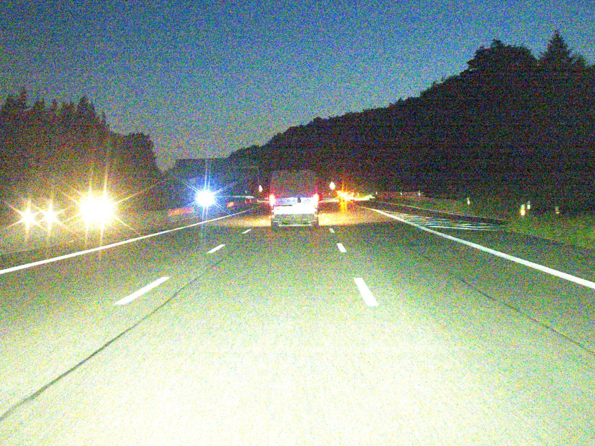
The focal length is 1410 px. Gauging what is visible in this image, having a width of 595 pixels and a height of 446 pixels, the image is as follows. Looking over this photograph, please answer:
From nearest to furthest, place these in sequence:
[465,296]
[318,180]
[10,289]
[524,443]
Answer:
[524,443], [465,296], [10,289], [318,180]

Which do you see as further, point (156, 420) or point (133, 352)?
point (133, 352)

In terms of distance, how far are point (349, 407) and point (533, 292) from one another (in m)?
12.4

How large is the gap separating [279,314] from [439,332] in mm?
2970

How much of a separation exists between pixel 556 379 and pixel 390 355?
2168 millimetres

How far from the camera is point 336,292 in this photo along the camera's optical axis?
74.0 ft

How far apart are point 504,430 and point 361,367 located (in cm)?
349

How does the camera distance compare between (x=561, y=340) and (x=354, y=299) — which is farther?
(x=354, y=299)

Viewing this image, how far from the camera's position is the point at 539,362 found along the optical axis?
44.0 ft

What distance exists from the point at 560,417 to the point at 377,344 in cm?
488

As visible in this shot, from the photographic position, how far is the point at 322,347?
47.5 feet

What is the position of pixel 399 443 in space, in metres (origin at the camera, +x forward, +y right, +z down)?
(8.93, 0.65, 1.39)

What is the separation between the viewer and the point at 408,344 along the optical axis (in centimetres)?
1488

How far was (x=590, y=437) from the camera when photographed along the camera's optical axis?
30.2ft

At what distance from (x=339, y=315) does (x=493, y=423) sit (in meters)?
8.66

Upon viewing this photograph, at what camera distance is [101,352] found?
45.9 feet

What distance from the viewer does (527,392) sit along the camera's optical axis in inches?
447

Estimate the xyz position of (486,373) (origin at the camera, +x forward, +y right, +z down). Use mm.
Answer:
(12541, 1686, 1332)

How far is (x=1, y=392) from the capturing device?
36.5 ft

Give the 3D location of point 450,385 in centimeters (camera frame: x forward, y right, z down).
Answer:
(1170, 128, 135)

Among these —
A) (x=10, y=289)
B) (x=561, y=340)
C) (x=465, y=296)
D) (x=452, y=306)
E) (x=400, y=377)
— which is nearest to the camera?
(x=400, y=377)

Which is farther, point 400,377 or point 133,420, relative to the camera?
point 400,377

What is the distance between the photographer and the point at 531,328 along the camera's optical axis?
16.6 meters
